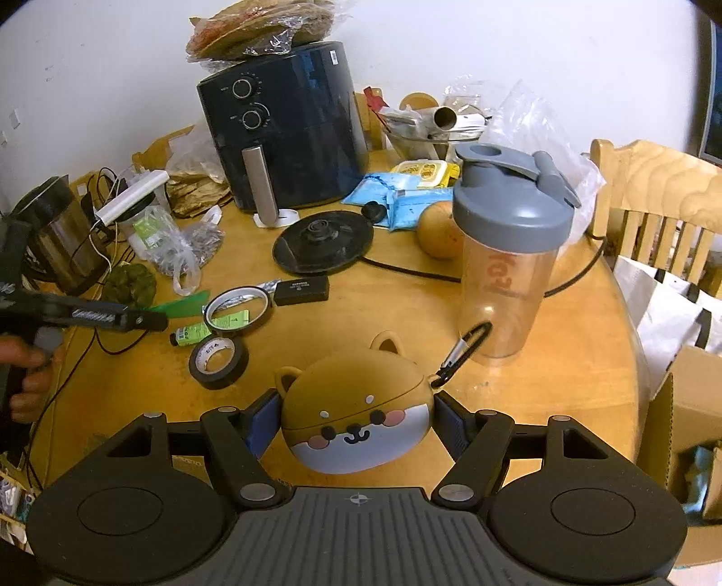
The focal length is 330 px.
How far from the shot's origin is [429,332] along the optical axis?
1.165 ft

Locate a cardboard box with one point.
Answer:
(690, 428)

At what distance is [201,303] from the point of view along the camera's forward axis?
1.484 feet

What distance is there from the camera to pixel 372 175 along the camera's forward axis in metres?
0.558

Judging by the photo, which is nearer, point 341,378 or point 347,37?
point 341,378

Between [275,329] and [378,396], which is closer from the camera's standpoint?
[378,396]

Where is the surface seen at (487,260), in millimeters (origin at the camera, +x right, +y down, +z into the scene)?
(91, -38, 223)

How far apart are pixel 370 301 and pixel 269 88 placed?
352mm

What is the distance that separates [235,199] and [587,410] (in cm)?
64.0

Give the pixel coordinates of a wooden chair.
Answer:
(659, 203)

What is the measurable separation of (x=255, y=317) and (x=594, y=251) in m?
0.472

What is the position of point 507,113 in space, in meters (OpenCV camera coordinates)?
(0.201, -0.270, 0.363)

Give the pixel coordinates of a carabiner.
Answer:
[462, 349]

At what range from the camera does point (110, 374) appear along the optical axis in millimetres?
393

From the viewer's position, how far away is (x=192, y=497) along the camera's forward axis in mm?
52

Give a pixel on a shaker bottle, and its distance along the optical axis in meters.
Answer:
(507, 257), 0.210 meters

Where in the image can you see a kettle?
(59, 238)

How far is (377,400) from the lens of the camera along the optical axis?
11.0 cm

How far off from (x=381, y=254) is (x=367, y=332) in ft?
0.439

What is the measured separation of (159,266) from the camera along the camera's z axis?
0.524 meters

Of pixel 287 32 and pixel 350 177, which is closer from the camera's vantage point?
pixel 287 32

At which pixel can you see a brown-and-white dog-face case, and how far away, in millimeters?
[356, 416], 108 millimeters

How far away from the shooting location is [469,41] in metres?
0.522
